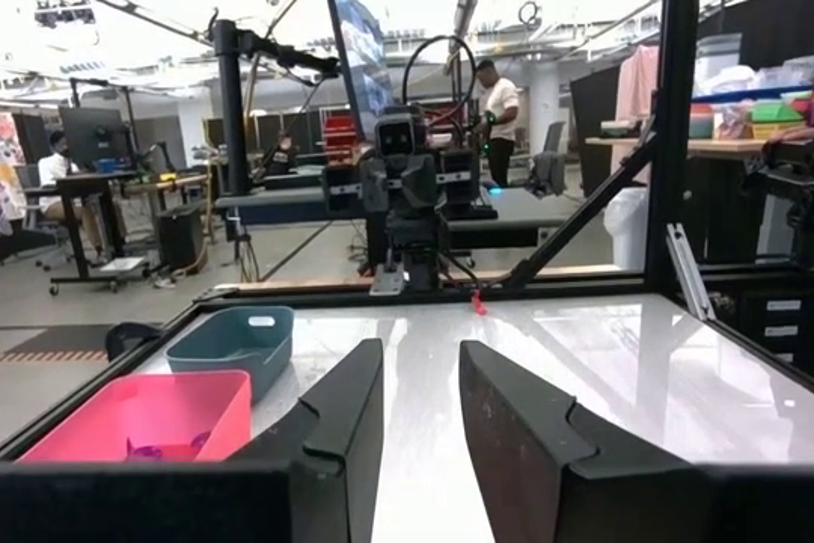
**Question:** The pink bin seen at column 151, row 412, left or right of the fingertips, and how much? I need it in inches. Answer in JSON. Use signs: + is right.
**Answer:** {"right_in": -8.4}

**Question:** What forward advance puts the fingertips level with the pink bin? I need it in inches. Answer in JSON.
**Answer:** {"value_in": 10.5}

